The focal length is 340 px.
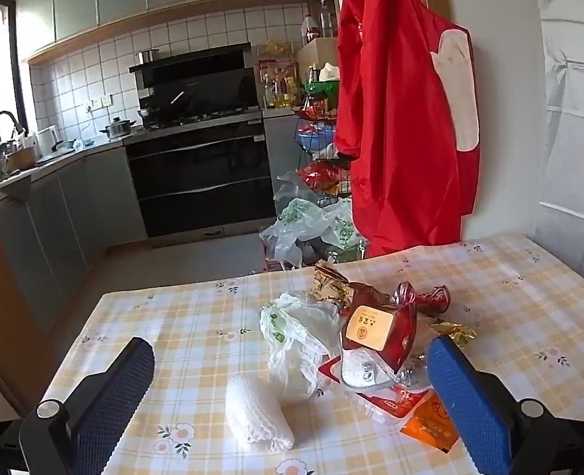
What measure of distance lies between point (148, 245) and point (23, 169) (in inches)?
42.08

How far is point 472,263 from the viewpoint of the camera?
742 mm

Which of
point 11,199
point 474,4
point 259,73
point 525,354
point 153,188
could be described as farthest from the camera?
point 259,73

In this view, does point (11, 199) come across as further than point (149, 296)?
Yes

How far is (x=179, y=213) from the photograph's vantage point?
7.107 ft

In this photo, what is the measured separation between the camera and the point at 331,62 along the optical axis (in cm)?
161.2

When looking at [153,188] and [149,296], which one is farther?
[153,188]

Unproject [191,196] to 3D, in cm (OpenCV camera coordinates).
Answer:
(-65.9, -27.0, 213.0)

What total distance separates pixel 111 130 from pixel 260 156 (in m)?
1.191

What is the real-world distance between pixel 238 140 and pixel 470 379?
208.2 centimetres

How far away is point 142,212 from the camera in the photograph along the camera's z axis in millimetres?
2121

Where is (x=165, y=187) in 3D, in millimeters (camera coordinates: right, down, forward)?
(-825, -331, 2078)

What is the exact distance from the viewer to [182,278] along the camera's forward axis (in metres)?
1.803

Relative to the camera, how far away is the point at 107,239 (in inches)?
84.15

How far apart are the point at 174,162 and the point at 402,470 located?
205.6 cm

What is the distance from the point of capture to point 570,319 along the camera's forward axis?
1.621ft

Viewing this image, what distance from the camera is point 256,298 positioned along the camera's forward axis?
0.727 meters

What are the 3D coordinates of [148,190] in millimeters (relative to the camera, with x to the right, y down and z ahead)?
(-949, -313, 2068)

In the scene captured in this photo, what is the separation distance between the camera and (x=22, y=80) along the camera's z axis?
6.047ft

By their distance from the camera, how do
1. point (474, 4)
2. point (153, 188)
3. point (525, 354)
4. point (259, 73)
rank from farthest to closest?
point (259, 73) > point (153, 188) > point (474, 4) > point (525, 354)

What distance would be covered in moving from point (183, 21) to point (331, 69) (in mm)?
1555

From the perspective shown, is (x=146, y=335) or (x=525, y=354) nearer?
(x=525, y=354)

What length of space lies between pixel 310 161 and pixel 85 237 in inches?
57.88
